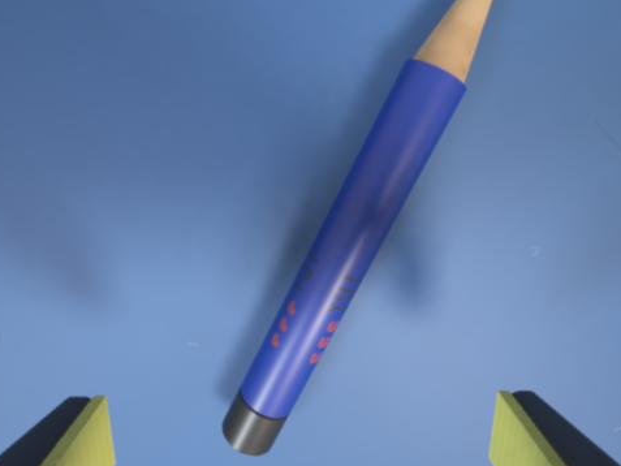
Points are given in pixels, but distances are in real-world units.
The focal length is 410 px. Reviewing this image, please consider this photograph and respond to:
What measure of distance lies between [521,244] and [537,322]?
0.03 metres

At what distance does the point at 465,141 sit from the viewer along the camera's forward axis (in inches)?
4.23

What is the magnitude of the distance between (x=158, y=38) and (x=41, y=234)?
62 mm

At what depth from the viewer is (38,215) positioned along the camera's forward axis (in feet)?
0.37

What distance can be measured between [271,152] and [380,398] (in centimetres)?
8.2

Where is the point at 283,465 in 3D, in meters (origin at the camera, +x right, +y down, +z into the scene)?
(-0.009, 0.075, 0.132)

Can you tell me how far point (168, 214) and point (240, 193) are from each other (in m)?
0.02

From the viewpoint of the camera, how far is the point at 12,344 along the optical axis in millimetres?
121

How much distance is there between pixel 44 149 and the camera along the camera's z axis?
4.23 inches

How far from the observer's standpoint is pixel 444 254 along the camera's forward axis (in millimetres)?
115

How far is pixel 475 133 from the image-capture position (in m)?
0.11

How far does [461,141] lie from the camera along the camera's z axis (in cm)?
10.7

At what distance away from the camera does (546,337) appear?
0.398ft

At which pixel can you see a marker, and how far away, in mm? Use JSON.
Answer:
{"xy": [362, 215], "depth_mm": 96}

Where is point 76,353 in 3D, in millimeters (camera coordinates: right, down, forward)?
(-69, 36, 122)
